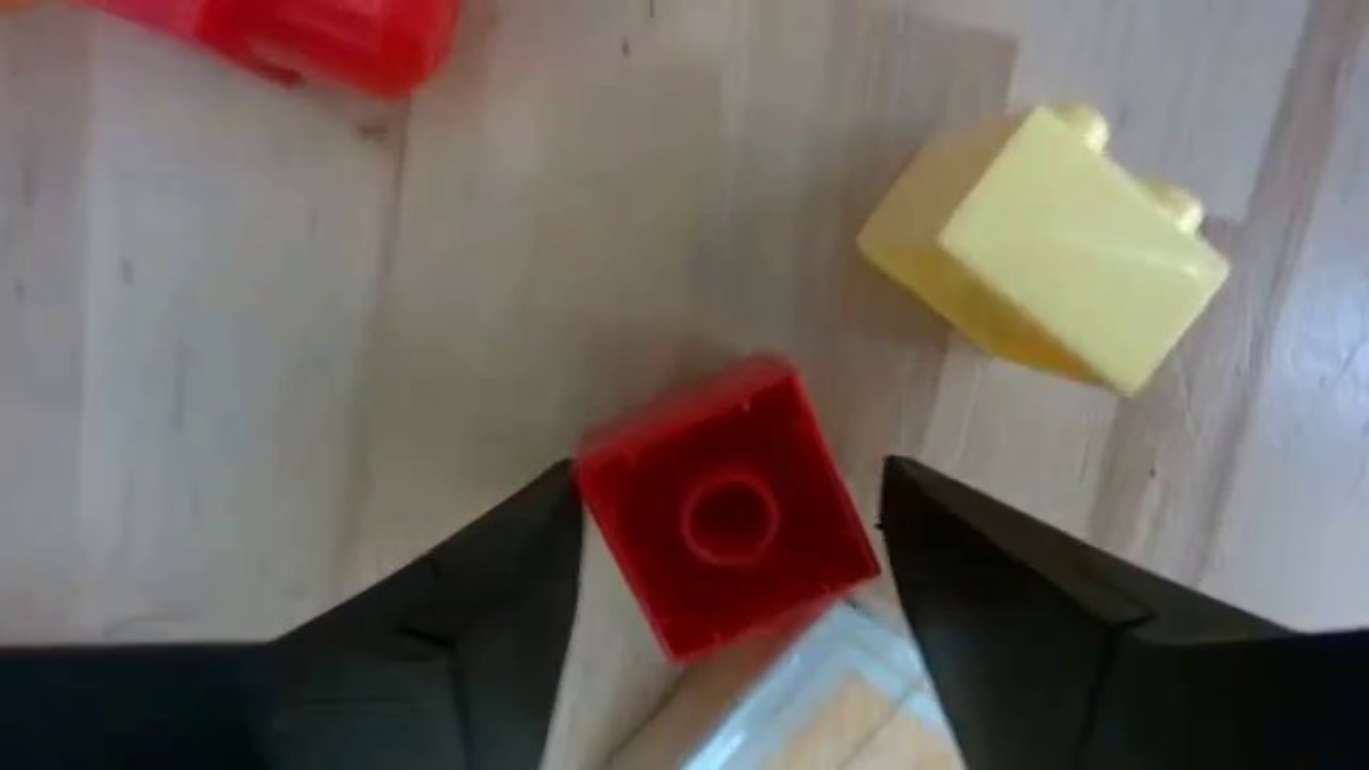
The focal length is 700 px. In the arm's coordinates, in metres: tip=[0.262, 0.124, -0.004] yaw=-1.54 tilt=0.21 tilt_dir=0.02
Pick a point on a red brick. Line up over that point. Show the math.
Red brick: pixel (726, 531)
Going straight down, the gripper lands at: (750, 502)
Offset right in the image ≈ -0.005 m
Offset up in the image ≈ -0.001 m
Image right, in the arm's axes = (cos(yaw), sin(yaw)) = (cos(-1.54), sin(-1.54)) = (0.031, -1.000)
Image up, in the arm's axes = (-sin(yaw), cos(yaw)) = (1.000, 0.031)
Move = offset right * image right + offset up * image up = -0.005 * (0.031, -1.000) + (-0.001) * (1.000, 0.031) = (-0.001, 0.005) m
New position = tip + move = (0.262, 0.124) + (-0.001, 0.005) = (0.261, 0.129) m
Distance to move = sqrt((-0.001)^2 + 0.005^2) = 0.005 m
Lined up before moving (within 0.02 m)? 0.005 < 0.02, so yes
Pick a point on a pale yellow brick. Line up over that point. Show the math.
Pale yellow brick: pixel (1051, 247)
Going straight down, the gripper lands at: (750, 502)
Offset right in the image ≈ 0.032 m
Offset up in the image ≈ 0.038 m
Image right, in the arm's axes = (cos(yaw), sin(yaw)) = (cos(-1.54), sin(-1.54)) = (0.031, -1.000)
Image up, in the arm's axes = (-sin(yaw), cos(yaw)) = (1.000, 0.031)
Move = offset right * image right + offset up * image up = 0.032 * (0.031, -1.000) + 0.038 * (1.000, 0.031) = (0.039, -0.031) m
New position = tip + move = (0.262, 0.124) + (0.039, -0.031) = (0.301, 0.093) m
Distance to move = sqrt(0.039^2 + (-0.031)^2) = 0.050 m
Lined up before moving (within 0.02 m)? 0.050 >= 0.02, so no
